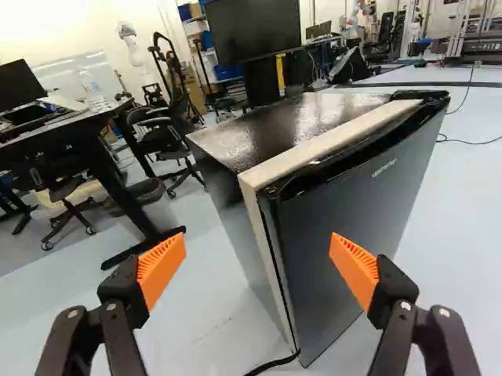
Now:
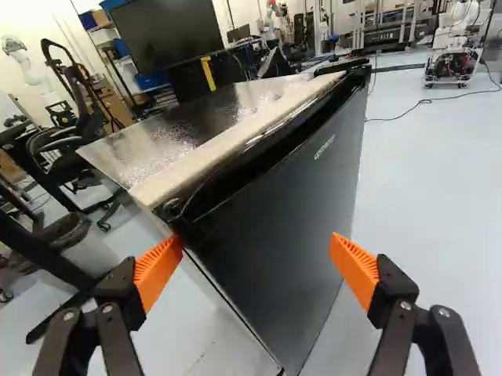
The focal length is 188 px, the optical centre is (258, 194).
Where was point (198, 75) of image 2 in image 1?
[270, 71]
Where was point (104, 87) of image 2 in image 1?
[188, 74]
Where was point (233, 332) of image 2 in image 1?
[259, 309]
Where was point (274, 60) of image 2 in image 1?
[351, 60]
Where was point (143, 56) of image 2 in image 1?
[225, 48]
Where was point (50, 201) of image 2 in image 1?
[133, 164]
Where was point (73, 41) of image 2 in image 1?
[170, 31]
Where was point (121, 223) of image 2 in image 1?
[184, 194]
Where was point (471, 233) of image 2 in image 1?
out of view
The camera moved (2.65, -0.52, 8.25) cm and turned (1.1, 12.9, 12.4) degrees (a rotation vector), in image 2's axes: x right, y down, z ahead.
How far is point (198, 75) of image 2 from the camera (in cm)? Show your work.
Match in image 1: (270, 71)
Lens distortion: small
Corrected for the turn = (270, 71) rotated by (-1.1, -12.9, -12.4) degrees = (201, 78)
Parallax in x = 201 - 198 = 3 px, too small to triangulate
Depth: about 336.5 cm
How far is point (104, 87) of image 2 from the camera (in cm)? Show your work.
Match in image 1: (188, 74)
Lens distortion: small
Corrected for the turn = (188, 74) rotated by (-1.1, -12.9, -12.4) degrees = (107, 88)
Parallax in x = 107 - 104 = 3 px, too small to triangulate
Depth: about 366.4 cm
